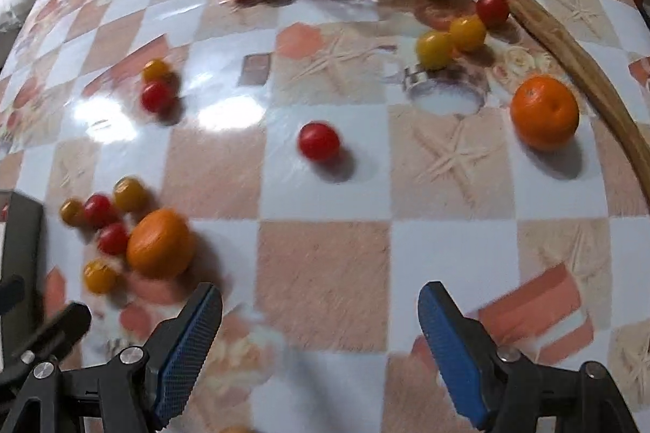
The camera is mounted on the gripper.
The red tomato width? Tell me briefly. 2.1 cm
